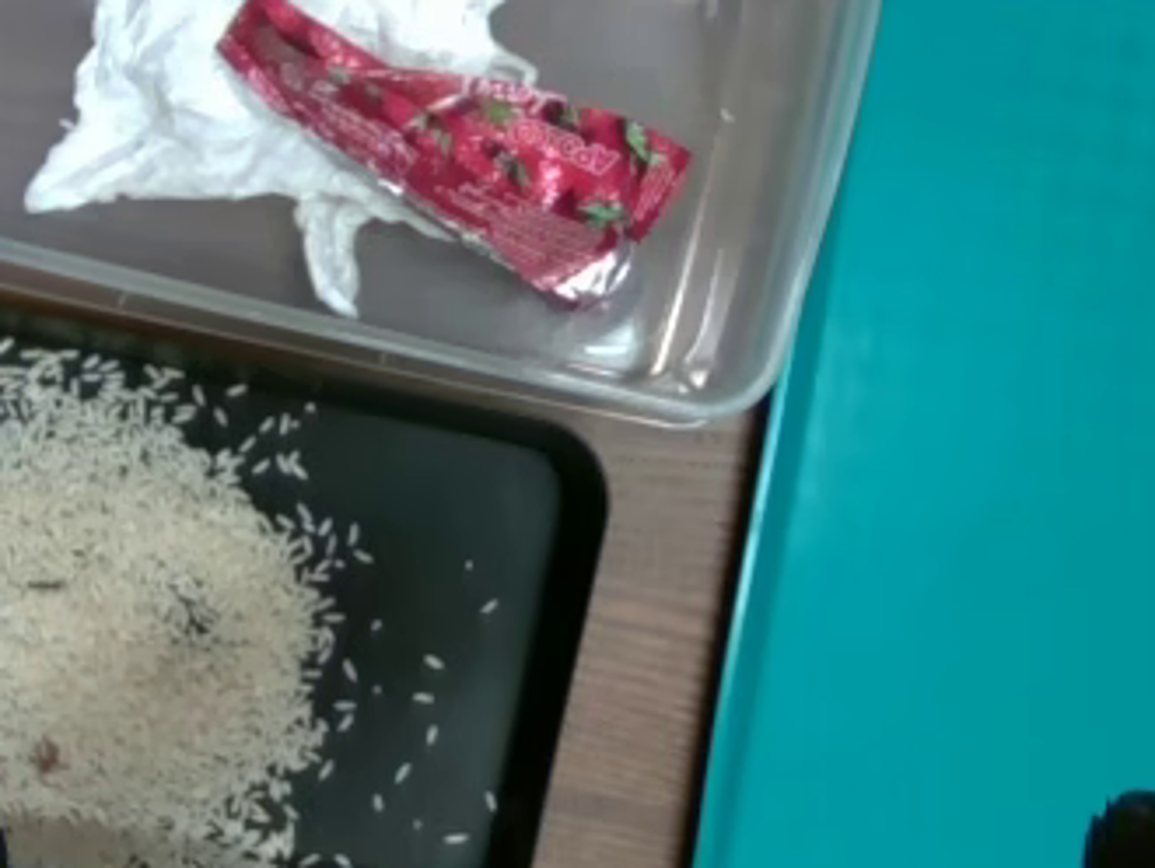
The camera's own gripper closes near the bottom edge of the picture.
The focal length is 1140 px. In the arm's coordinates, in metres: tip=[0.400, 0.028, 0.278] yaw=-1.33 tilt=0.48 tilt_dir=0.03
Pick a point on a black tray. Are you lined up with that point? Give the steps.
Black tray: pixel (470, 484)
Spot straight below the gripper: (455, 547)
Error right in the picture ≈ 0.004 m
Error up in the picture ≈ 0.021 m
Picture right, in the arm's axes = (cos(yaw), sin(yaw)) = (cos(-1.33), sin(-1.33)) = (0.238, -0.971)
Picture up, in the arm's axes = (-sin(yaw), cos(yaw)) = (0.971, 0.238)
Move = error right × picture right + error up × picture up = 0.004 × (0.238, -0.971) + 0.021 × (0.971, 0.238) = (0.021, 0.001) m
Target = tip + move = (0.400, 0.028) + (0.021, 0.001) = (0.421, 0.029) m
Distance to move = √(0.021² + 0.001²) = 0.021 m
Lined up (within 0.02 m)? 0.021 ≥ 0.02, so no
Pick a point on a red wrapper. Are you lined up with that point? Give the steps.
Red wrapper: pixel (551, 180)
Spot straight below the gripper: (455, 547)
Error right in the picture ≈ 0.026 m
Error up in the picture ≈ 0.113 m
Picture right, in the arm's axes = (cos(yaw), sin(yaw)) = (cos(-1.33), sin(-1.33)) = (0.238, -0.971)
Picture up, in the arm's axes = (-sin(yaw), cos(yaw)) = (0.971, 0.238)
Move = error right × picture right + error up × picture up = 0.026 × (0.238, -0.971) + 0.113 × (0.971, 0.238) = (0.116, 0.002) m
Target = tip + move = (0.400, 0.028) + (0.116, 0.002) = (0.516, 0.030) m
Distance to move = √(0.116² + 0.002²) = 0.116 m
Lined up (within 0.02 m)? 0.116 ≥ 0.02, so no
